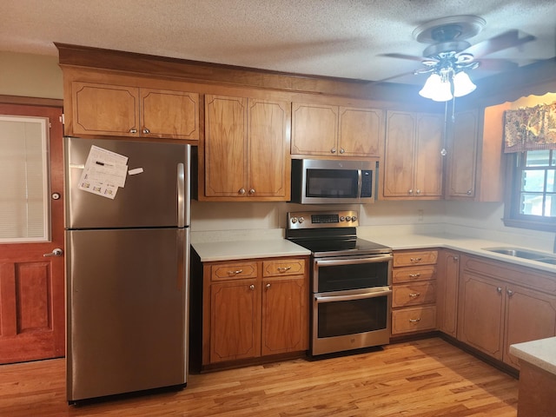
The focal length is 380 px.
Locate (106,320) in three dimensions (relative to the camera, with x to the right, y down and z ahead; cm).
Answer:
(-107, 69, 233)

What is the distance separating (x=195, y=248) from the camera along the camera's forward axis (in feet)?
9.82

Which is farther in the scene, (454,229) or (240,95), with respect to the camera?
(454,229)

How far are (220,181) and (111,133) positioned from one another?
2.76 ft

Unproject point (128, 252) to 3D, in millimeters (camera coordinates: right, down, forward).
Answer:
(-931, 273, 2336)

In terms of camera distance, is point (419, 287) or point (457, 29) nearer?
point (457, 29)

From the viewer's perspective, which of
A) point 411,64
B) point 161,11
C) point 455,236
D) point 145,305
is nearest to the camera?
point 161,11

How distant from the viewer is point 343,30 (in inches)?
87.1

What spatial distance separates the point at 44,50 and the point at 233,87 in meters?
1.35

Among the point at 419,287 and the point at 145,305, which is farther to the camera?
the point at 419,287

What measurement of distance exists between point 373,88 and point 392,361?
7.59 feet

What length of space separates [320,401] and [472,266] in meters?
1.63

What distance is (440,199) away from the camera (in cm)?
370

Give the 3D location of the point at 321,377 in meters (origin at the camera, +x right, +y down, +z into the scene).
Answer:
(0.32, 1.24, 2.75)

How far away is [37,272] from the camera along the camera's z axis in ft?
9.57

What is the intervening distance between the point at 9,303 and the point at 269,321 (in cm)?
199

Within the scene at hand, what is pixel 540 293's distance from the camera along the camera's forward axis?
2496mm

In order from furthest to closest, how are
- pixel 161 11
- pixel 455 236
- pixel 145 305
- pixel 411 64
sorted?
pixel 455 236, pixel 411 64, pixel 145 305, pixel 161 11

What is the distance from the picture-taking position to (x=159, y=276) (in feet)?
7.89

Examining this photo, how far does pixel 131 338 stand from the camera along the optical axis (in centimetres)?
239

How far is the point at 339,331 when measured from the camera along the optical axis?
302cm

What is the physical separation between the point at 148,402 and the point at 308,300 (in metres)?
1.31

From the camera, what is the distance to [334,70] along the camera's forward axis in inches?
118
